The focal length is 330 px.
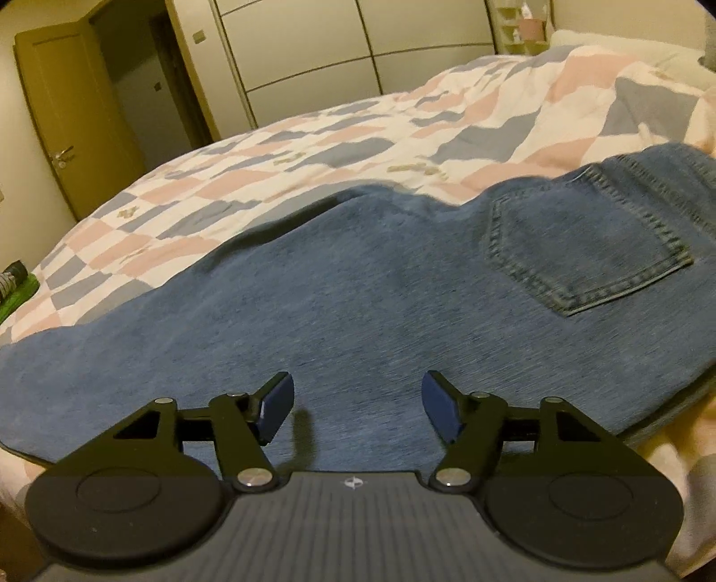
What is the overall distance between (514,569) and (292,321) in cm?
18.0

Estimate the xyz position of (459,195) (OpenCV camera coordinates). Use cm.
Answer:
(10.4, -11.2, 32.1)

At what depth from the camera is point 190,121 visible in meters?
2.903

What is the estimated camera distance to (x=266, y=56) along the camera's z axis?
1672 millimetres

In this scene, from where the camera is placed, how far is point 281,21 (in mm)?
1518

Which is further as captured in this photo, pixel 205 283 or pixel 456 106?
pixel 456 106

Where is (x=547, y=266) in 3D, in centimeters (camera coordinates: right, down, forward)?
(10.8, -2.2, 17.0)

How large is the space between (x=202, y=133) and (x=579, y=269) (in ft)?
12.788

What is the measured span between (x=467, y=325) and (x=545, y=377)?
0.048 metres

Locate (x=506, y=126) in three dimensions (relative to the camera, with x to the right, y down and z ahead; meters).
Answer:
(0.227, -0.274, 0.425)

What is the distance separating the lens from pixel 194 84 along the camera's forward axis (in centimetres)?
175.3

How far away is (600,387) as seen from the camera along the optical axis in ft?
0.381

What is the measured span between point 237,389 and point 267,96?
7.461 feet

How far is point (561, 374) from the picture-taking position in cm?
12.8

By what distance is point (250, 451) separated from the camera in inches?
2.58

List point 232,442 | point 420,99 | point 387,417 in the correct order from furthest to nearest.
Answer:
1. point 420,99
2. point 387,417
3. point 232,442

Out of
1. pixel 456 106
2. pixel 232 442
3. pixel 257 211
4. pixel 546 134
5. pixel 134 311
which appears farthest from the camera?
pixel 456 106

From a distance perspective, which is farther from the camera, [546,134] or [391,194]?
[546,134]

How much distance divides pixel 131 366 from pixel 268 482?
0.242 meters

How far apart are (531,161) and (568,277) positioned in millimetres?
259

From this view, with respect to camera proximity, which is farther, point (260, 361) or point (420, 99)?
point (420, 99)

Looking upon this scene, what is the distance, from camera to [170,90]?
102.26 inches

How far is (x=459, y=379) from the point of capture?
0.146m
